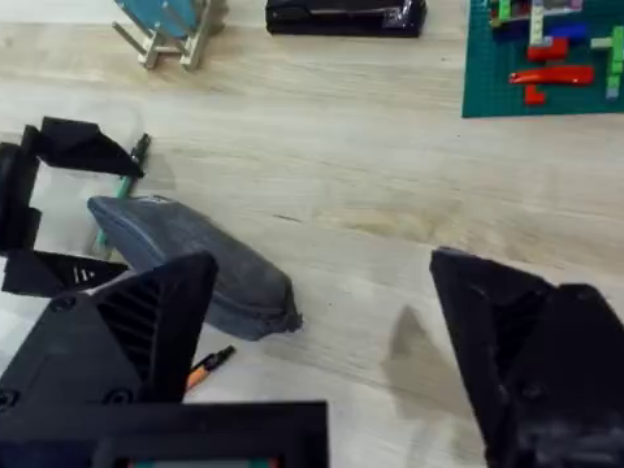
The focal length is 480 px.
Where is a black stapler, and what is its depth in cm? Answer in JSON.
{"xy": [382, 18], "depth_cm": 50.5}
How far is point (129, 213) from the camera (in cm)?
44.0
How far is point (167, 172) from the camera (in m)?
0.566
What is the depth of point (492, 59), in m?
0.464
